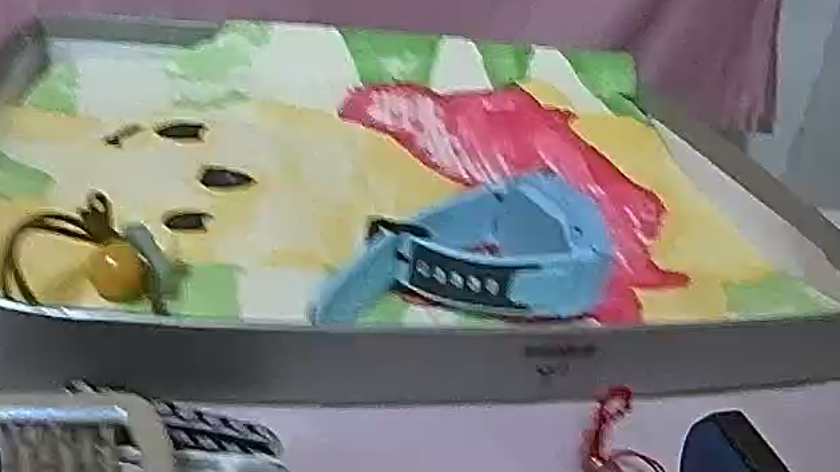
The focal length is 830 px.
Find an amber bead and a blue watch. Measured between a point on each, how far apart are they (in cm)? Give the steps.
Amber bead: at (115, 264), depth: about 24.4 cm
Blue watch: at (476, 264), depth: about 26.0 cm
Gap across the image: about 11.2 cm
Depth gap = 26.0 - 24.4 = 1.6 cm
Distance = sqrt(gap across the image^2 + depth gap^2) = sqrt(11.2^2 + 1.6^2) = 11.3 cm
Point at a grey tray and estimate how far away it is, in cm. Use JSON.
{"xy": [396, 371], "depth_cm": 21.7}
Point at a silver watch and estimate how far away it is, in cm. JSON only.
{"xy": [102, 457], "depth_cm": 16.1}
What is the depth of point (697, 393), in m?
0.254
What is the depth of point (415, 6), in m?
1.075
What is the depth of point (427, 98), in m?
0.428
